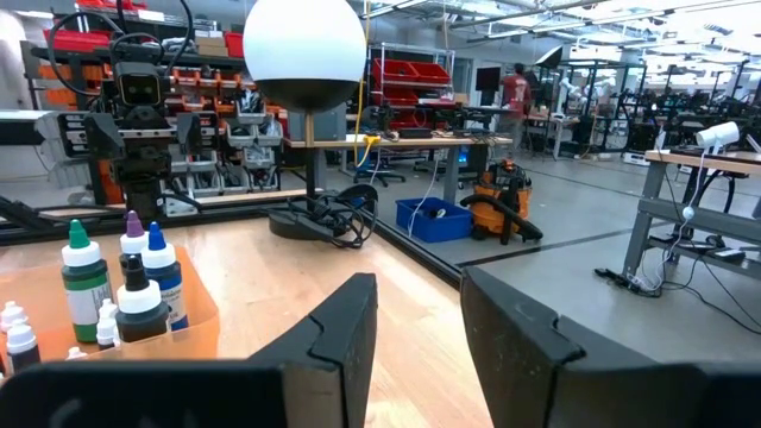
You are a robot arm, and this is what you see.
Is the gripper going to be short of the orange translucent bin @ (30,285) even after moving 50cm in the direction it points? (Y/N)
N.
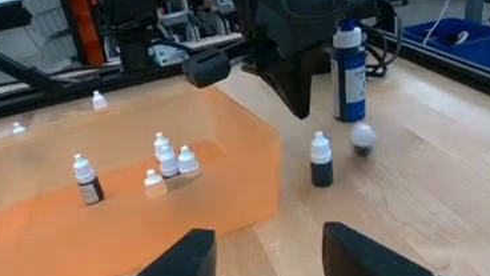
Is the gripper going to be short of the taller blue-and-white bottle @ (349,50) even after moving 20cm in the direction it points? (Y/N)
Y.
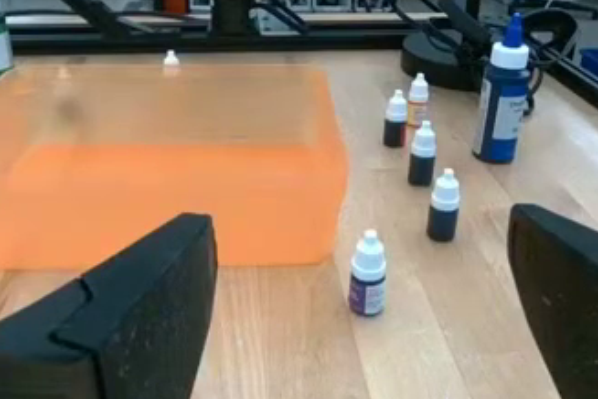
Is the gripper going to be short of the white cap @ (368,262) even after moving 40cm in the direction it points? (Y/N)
N.
